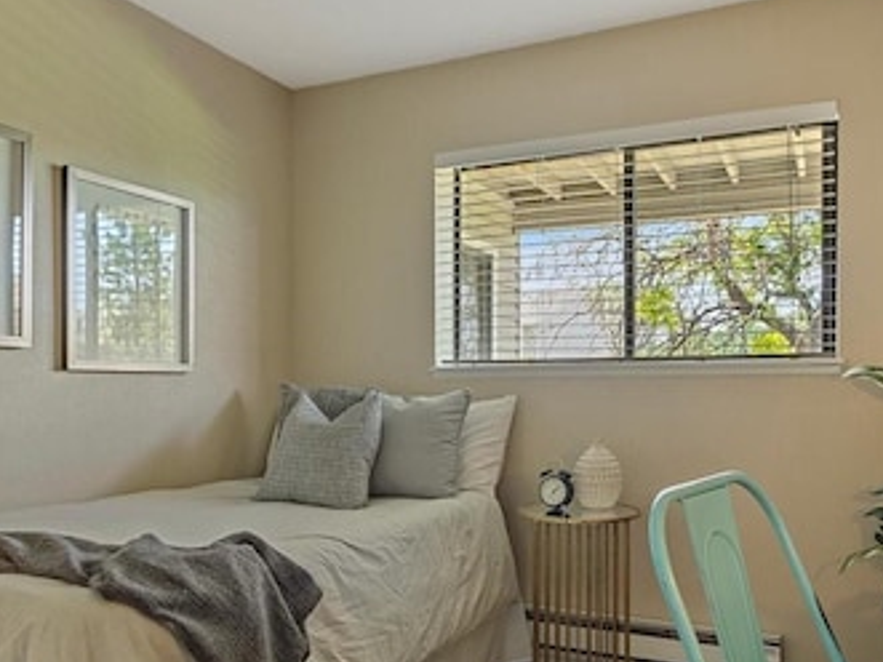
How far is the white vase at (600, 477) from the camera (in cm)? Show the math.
Endpoints: (597, 442), (597, 512)
Actual size ≈ 24.5 cm
Size in the image = 512 − 442 = 70 px
Focal length ≈ 780 px
Depth = focal length × actual size ÷ size in the image = 780 × 24.5 ÷ 70 = 273.0 cm
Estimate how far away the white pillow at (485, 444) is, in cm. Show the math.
Endpoints: (494, 398), (473, 491)
Actual size ≈ 36.4 cm
Size in the image = √((494 − 473)² + (491 − 398)²) = 95 px
Depth = focal length × actual size ÷ size in the image = 780 × 36.4 ÷ 95 = 298.9 cm
